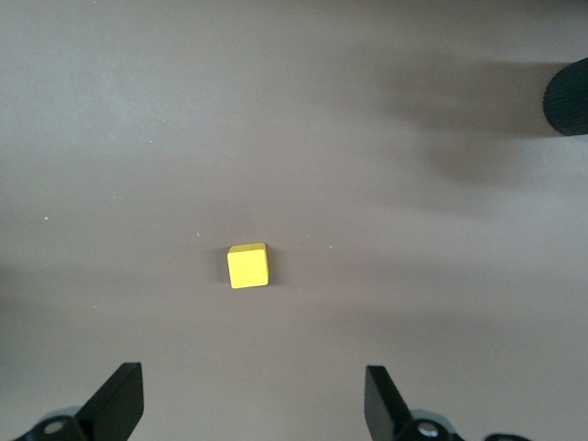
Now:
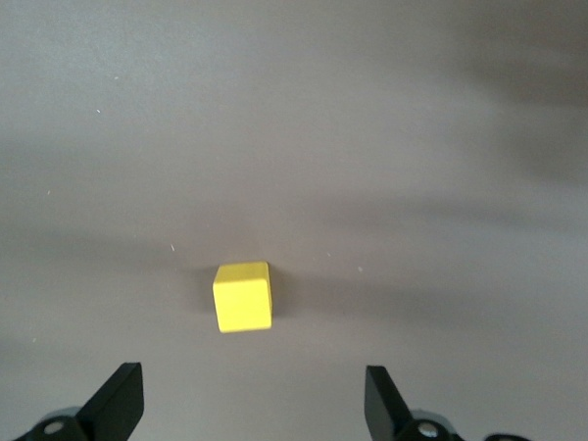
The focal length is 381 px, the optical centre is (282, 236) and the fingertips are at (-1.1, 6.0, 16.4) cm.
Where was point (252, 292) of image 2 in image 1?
[255, 259]
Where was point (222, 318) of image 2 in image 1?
[234, 278]
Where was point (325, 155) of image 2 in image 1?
[303, 167]
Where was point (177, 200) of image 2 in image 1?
[201, 199]
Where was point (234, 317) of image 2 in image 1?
[242, 277]
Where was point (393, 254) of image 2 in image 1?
[354, 235]
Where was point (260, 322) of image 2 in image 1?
[260, 281]
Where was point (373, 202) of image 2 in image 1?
[338, 199]
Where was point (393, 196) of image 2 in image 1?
[351, 195]
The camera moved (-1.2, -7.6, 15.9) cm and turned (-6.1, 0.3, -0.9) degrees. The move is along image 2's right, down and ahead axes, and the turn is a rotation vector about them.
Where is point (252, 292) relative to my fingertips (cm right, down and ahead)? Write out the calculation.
Match in image 1: (255, 259)
Lens distortion: small
With the camera's turn undone = (255, 259) rotated by (6.1, -0.3, 0.9) degrees = (253, 218)
Shift in y = 218 - 292 = -74 px
Pixels from centre = 218 - 236 = -18 px
Depth = (focal length * move down - pixels from centre * move ahead) / shift = (381 * (-7.6) - (-18) * 15.9) / (-74) = (-2895.6 - (-286.2)) / (-74) = -2609.4 / (-74) = 35.3 cm
Right of the camera = (x - centre x) * depth / focal length = (252 - 282) * 35.3 / 381 = -2.8 cm
Down from the camera = (y - centre y) * depth / focal length = (292 - 236) * 35.3 / 381 = 5.2 cm
Offset = (right, down, depth) - fingertips = (-2.8, 5.2, 35.3) - (-1.1, 6.0, 16.4) = (-1.7, -0.8, 18.9) cm
Between the fingers? no
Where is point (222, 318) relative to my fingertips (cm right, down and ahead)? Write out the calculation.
Match in image 1: (234, 278)
Lens distortion: small
With the camera's turn undone = (234, 278) rotated by (6.1, -0.3, 0.9) degrees = (232, 237)
Shift in y = 237 - 318 = -81 px
Pixels from centre = 237 - 236 = 1 px
Depth = (focal length * move down - pixels from centre * move ahead) / shift = (381 * (-7.6) - 1 * 15.9) / (-81) = (-2895.6 - 15.9) / (-81) = -2911.5 / (-81) = 35.9 cm
Right of the camera = (x - centre x) * depth / focal length = (222 - 282) * 35.9 / 381 = -5.7 cm
Down from the camera = (y - centre y) * depth / focal length = (318 - 236) * 35.9 / 381 = 7.7 cm
Offset = (right, down, depth) - fingertips = (-5.7, 7.7, 35.9) - (-1.1, 6.0, 16.4) = (-4.6, 1.7, 19.5) cm
Between the fingers? no
